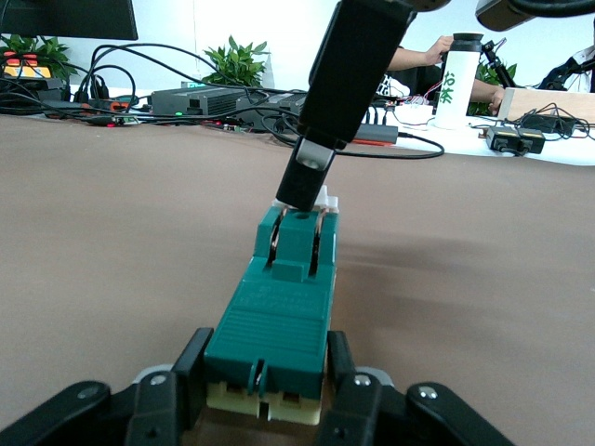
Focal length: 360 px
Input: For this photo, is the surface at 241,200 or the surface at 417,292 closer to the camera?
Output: surface at 417,292
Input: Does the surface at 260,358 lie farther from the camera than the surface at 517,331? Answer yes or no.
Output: No.
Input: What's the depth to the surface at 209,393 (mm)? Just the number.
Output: 136
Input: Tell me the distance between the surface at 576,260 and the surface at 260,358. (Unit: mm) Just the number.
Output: 268
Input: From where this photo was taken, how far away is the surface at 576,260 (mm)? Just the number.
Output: 273
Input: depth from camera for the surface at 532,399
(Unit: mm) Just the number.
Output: 156
